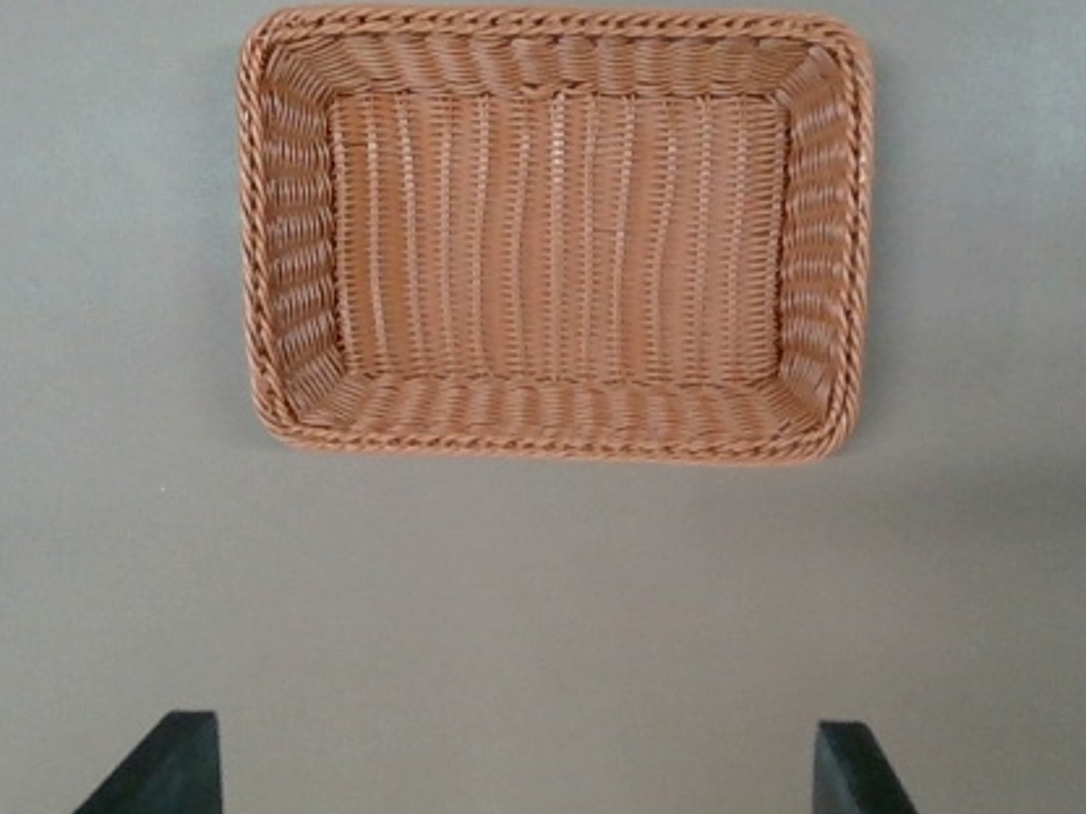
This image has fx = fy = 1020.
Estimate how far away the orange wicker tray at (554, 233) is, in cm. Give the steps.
Real span ≈ 34.4 cm
Opposite edges: (244, 229), (868, 238)
Apparent span = √((868 − 244)² + (238 − 229)²) = 624 px
Depth = focal length × real span ÷ apparent span = 1020 × 34.4 ÷ 624 = 56.2 cm
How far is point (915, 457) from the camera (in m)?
0.631
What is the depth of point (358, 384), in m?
0.624
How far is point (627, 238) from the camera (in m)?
0.610
